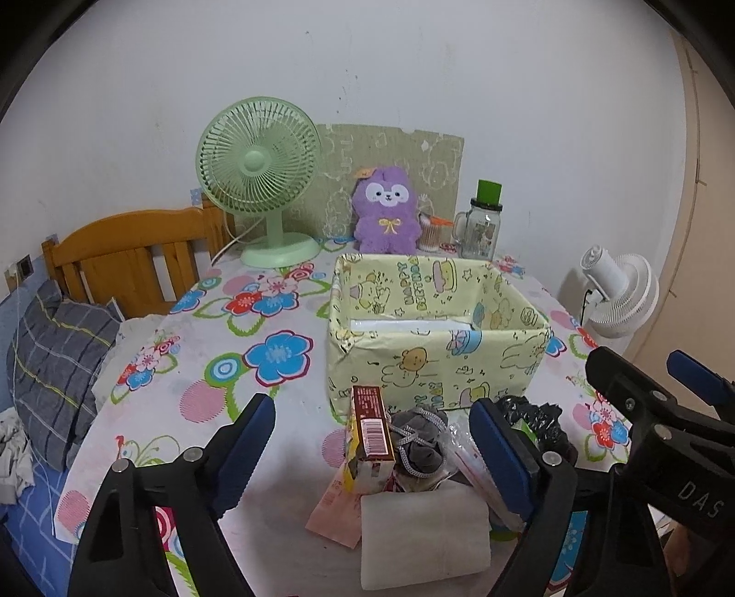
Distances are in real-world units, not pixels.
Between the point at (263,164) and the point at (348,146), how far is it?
Roughly 26.9 centimeters
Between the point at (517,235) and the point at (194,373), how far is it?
Roughly 80.2 centimeters
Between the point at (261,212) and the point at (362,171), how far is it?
Roughly 25.8 centimeters
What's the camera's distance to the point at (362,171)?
Roughly 57.1 centimeters
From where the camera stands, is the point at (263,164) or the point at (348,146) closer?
The point at (263,164)
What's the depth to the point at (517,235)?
Roughly 69.2 centimeters
